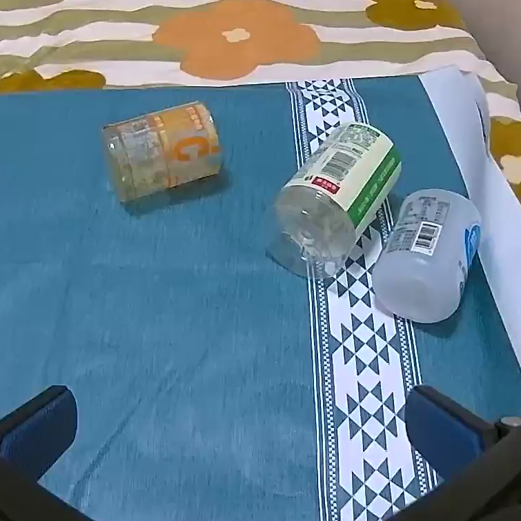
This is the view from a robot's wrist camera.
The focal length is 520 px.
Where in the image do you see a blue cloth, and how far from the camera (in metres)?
(126,315), 0.33 m
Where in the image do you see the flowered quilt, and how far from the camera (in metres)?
(126,4), 0.90 m
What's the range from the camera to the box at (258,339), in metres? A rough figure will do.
No box in view, so I can't say.
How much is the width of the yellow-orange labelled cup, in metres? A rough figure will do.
0.08 m.
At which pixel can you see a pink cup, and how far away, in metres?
I'd need a view that shows the pink cup, and this one doesn't.
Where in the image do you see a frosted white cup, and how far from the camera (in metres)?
(430,256), 0.29 m
